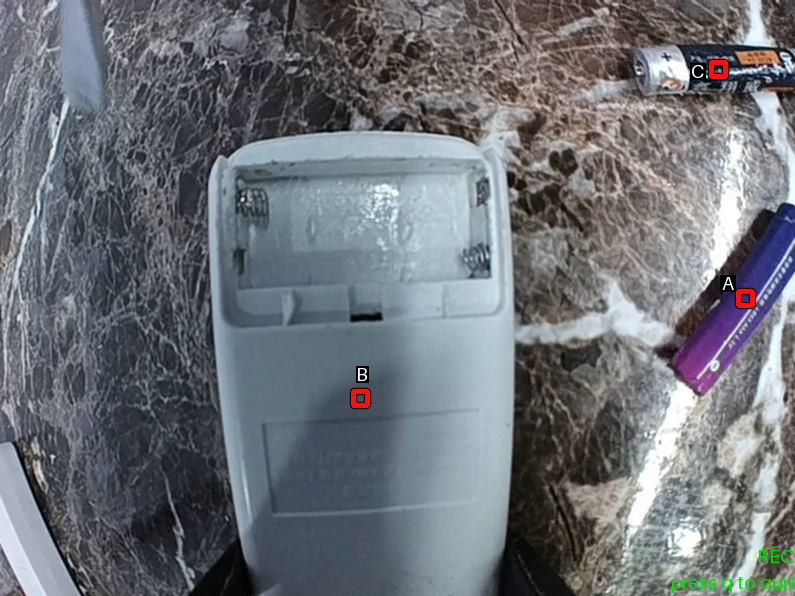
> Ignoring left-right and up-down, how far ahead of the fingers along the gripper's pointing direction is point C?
14 mm
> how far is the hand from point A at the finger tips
93 mm
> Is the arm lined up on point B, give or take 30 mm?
no
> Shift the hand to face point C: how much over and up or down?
right: 66 mm / up: 107 mm
